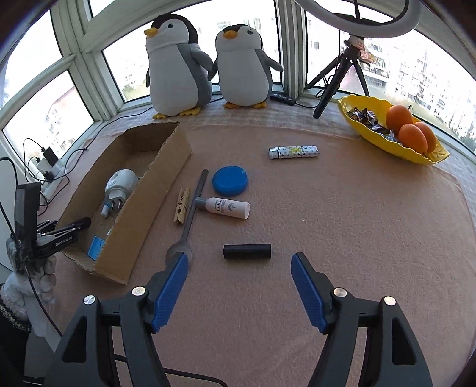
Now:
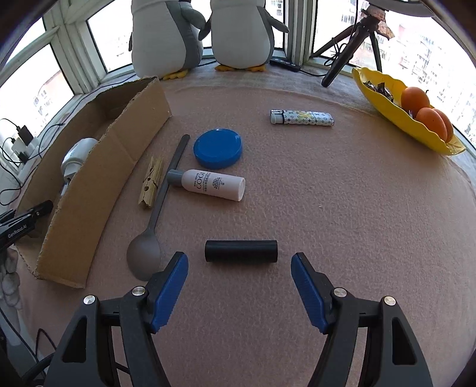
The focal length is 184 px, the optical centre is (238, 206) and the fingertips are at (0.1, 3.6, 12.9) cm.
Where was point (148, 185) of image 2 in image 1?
[180, 208]
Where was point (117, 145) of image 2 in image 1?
[155, 178]
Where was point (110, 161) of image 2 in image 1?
[151, 190]
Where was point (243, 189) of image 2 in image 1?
[248, 211]
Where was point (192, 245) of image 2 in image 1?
[214, 249]
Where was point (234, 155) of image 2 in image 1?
[242, 186]
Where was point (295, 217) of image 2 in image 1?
[285, 228]
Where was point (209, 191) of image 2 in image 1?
[225, 212]
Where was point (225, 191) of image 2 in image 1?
[236, 212]
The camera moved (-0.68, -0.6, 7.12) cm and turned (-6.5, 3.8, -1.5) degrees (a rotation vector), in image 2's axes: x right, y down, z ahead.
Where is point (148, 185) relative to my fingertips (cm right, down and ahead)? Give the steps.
In image 1: (180, 208)
Lens distortion: too large to triangulate
Depth by eye ≈ 16.2 cm
Right of the camera ≈ -8.8 cm
Down from the camera ≈ -2.1 cm
From the fingertips = (right, down, depth) − fingertips = (-8.8, -2.1, 16.2) − (0.1, 3.6, 12.9) = (-8.9, -5.7, 3.3) cm
If I closed now, would that point be between the fingertips? no
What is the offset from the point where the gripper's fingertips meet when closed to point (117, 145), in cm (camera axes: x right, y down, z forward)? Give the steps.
In image 1: (155, 178)
Lens distortion: too large to triangulate
Depth by eye ≈ 14.6 cm
Right of the camera ≈ -12.1 cm
Down from the camera ≈ -6.1 cm
From the fingertips = (right, down, depth) − fingertips = (-12.1, -6.1, 14.6) − (0.1, 3.6, 12.9) = (-12.2, -9.7, 1.7) cm
If I closed now, would that point be between the fingertips? no
